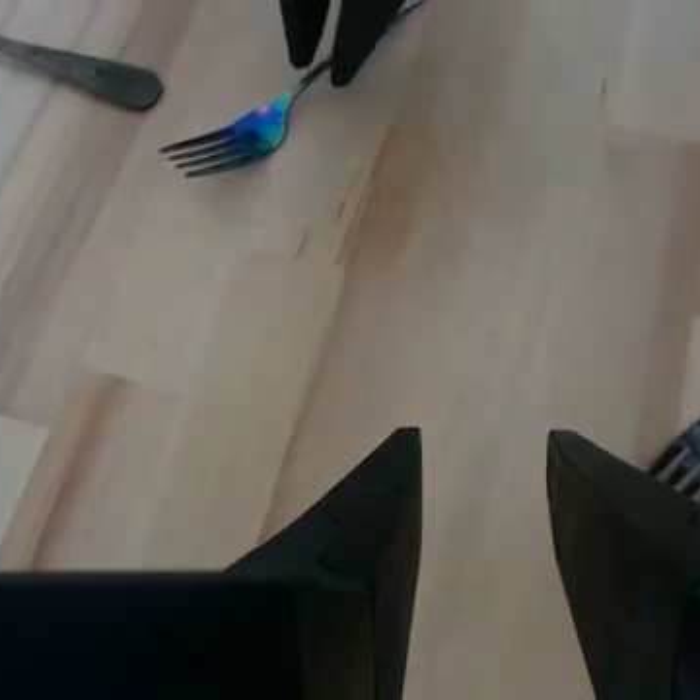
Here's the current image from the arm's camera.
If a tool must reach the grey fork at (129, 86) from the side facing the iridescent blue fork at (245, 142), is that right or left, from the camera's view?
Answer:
Right
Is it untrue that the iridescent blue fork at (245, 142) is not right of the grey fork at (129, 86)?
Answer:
Yes
